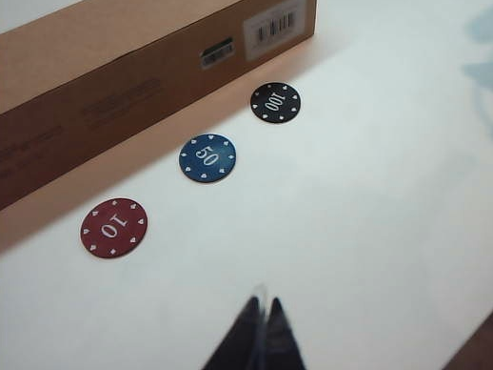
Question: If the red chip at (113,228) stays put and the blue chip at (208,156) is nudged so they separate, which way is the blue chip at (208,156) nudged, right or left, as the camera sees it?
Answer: right

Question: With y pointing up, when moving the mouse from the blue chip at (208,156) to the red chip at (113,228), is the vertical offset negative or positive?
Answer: negative

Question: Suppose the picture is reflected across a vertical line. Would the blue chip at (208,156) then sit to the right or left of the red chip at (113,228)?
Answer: left

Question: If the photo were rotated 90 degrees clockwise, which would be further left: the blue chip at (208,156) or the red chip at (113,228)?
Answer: the red chip

